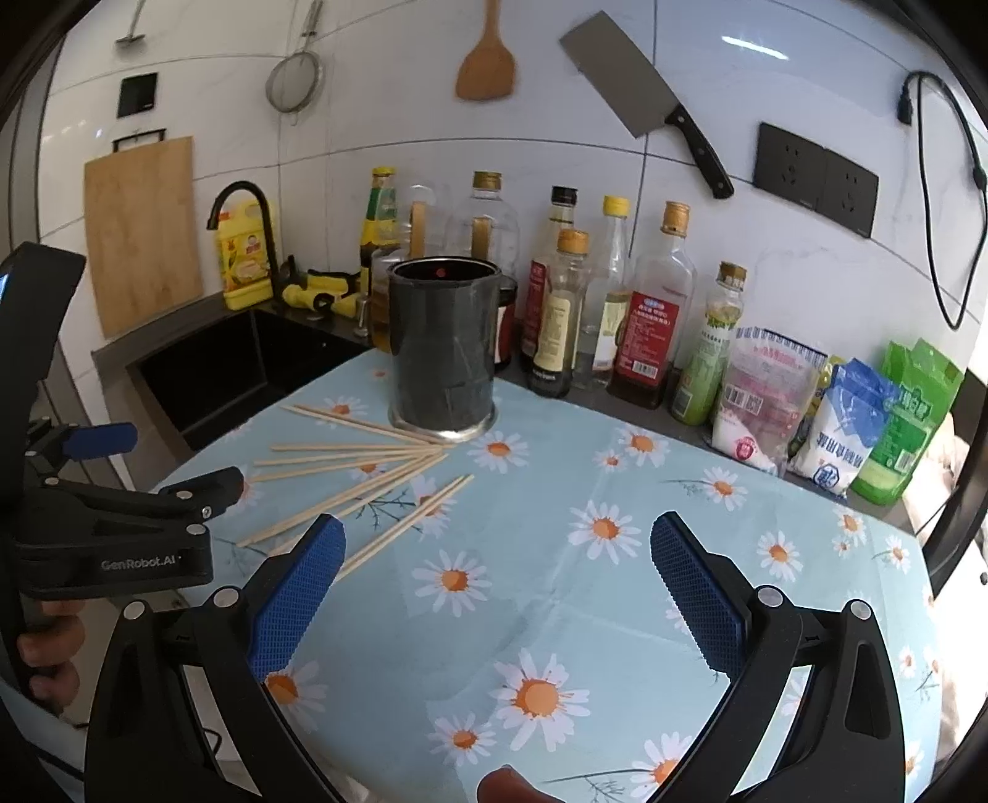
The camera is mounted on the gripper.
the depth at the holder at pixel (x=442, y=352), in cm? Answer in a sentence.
Seen from the camera, the holder at pixel (x=442, y=352) lies at a depth of 33.2cm.
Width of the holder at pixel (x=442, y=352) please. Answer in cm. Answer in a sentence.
The real width of the holder at pixel (x=442, y=352) is roughly 9.8cm.
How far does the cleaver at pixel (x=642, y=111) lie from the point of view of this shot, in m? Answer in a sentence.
The distance between the lens and the cleaver at pixel (x=642, y=111) is 0.328m.
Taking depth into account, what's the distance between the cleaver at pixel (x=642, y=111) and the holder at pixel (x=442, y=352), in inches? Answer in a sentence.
Measured point to point, the cleaver at pixel (x=642, y=111) and the holder at pixel (x=442, y=352) are 15.1in apart.
